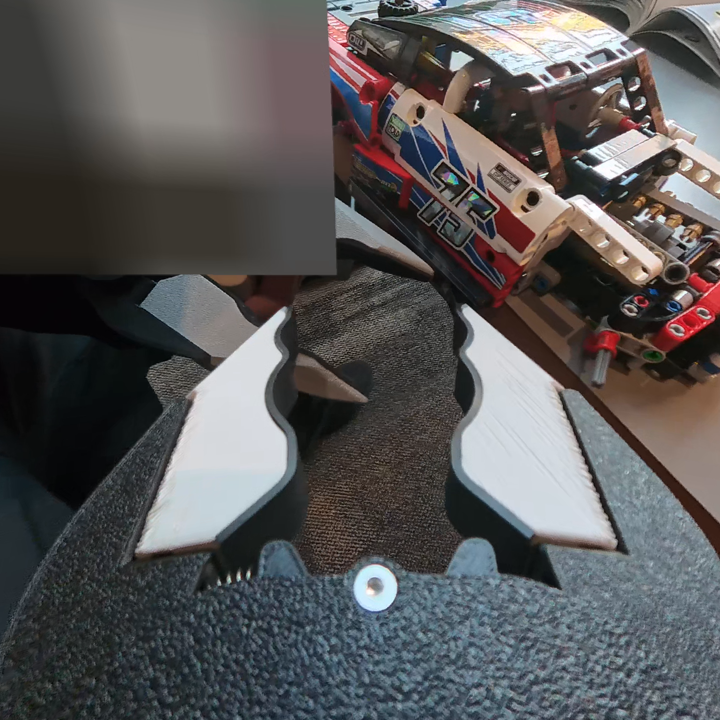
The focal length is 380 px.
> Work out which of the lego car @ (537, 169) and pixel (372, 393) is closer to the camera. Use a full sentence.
Of the lego car @ (537, 169) and pixel (372, 393), the lower depth value goes to the lego car @ (537, 169).
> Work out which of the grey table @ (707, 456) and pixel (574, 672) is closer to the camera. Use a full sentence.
Of the grey table @ (707, 456) and pixel (574, 672), the lower depth value goes to pixel (574, 672).
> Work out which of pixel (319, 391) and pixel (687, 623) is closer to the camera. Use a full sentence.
Of pixel (319, 391) and pixel (687, 623), the lower depth value goes to pixel (687, 623).
